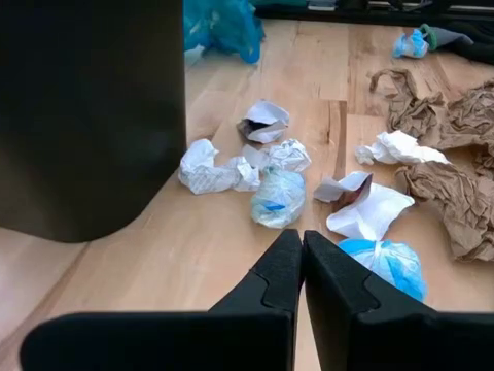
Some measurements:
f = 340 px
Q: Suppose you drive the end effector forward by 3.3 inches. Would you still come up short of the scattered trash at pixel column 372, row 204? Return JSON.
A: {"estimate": true}
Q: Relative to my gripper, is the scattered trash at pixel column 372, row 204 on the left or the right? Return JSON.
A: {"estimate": "right"}
